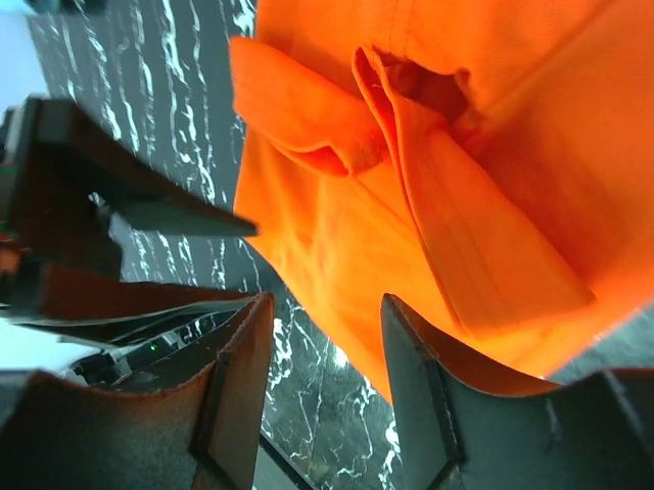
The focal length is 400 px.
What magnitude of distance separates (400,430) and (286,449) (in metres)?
0.383

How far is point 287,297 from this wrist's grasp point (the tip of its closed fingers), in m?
0.181

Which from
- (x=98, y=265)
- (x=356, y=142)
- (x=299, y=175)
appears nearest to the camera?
(x=356, y=142)

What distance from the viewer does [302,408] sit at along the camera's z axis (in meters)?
0.381

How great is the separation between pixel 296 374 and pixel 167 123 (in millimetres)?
258

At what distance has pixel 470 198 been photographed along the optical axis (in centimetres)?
14.0

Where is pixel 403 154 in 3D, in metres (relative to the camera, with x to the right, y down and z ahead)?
(0.025, -0.033, 0.138)

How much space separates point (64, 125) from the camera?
0.508 feet

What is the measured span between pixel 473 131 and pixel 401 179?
0.112ft

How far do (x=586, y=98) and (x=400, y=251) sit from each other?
9.4 centimetres

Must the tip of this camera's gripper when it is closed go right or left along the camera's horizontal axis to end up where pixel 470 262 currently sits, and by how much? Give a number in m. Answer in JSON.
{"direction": "right", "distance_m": 0.051}

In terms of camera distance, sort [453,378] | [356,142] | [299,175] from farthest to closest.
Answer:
[299,175] > [356,142] > [453,378]

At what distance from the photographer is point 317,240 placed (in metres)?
0.243

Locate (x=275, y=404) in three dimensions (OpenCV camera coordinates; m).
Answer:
(-0.059, 0.165, 0.423)

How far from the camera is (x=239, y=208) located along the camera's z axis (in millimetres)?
283

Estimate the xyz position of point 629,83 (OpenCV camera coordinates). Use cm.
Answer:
(8.8, -4.9, 11.6)

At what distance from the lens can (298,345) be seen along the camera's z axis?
34.1cm

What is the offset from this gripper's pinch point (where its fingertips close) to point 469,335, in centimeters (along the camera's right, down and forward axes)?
(5.4, 1.3, 0.1)

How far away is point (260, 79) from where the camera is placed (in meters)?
0.188

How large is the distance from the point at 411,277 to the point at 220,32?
20.6 cm

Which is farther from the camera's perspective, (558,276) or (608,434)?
(558,276)

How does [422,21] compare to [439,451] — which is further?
[422,21]

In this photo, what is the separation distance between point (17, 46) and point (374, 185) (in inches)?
26.41

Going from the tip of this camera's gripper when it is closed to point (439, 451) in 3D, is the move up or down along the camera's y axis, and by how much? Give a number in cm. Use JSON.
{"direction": "down", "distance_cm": 1.8}

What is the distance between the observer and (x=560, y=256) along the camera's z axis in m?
0.137

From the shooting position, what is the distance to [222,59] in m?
0.272

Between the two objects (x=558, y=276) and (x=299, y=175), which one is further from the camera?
(x=299, y=175)
